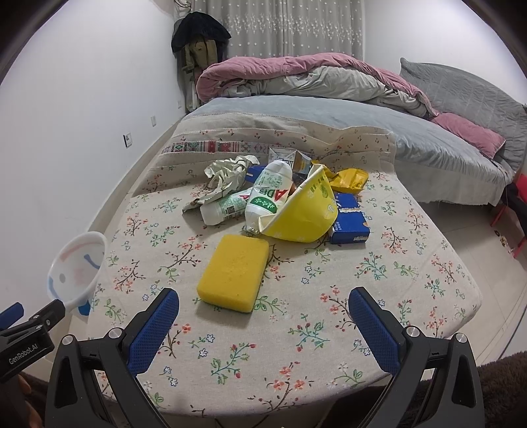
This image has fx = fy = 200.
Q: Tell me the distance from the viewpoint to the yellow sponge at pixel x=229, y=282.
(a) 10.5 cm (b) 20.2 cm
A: (b) 20.2 cm
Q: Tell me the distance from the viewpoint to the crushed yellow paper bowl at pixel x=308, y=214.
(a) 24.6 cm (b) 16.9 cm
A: (a) 24.6 cm
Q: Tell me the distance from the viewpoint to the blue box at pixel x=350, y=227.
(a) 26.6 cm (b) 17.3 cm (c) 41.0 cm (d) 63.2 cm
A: (a) 26.6 cm
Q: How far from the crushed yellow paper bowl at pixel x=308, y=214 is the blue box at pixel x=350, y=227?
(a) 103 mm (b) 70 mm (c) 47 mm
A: (b) 70 mm
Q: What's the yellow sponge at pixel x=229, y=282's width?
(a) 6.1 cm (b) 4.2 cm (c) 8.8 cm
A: (a) 6.1 cm
